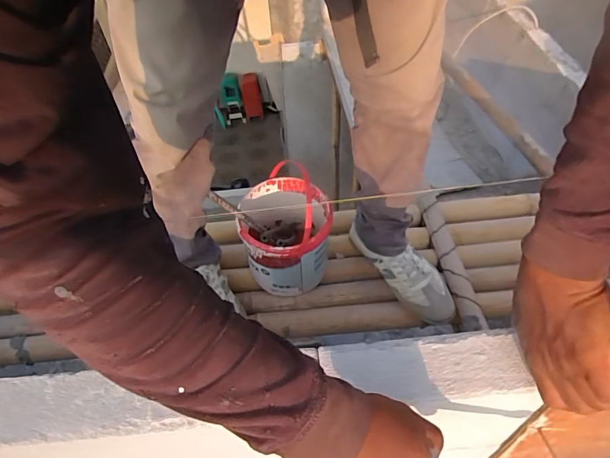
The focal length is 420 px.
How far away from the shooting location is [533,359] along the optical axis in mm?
395

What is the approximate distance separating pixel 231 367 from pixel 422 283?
25.65 inches

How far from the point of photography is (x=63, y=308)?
22.8cm

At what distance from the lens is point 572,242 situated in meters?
0.339

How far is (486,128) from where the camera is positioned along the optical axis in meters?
2.054

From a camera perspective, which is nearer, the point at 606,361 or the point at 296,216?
the point at 606,361

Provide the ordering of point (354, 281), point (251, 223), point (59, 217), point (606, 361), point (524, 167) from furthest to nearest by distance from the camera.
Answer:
point (524, 167) > point (354, 281) > point (251, 223) > point (606, 361) > point (59, 217)

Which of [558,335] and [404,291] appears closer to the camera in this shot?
[558,335]

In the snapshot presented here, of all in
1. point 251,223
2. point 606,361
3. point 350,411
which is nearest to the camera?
point 350,411

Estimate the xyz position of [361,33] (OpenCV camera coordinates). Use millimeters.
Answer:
(75, -264, 569)

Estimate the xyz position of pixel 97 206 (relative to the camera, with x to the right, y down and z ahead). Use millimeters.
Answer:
(-128, -14, 252)

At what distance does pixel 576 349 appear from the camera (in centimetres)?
35.5

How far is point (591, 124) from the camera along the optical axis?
0.963ft

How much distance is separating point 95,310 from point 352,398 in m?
0.176

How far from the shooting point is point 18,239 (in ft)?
0.692

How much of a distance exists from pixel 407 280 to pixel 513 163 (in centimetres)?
138.0

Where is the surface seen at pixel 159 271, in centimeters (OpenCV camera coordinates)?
(-9.5, 2.8, 26.7)

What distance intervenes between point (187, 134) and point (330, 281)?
50.9 cm

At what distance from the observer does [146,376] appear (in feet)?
0.828

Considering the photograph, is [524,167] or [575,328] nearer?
[575,328]

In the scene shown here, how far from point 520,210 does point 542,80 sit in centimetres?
80.4

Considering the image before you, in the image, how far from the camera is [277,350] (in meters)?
0.288

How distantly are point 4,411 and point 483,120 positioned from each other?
2147mm
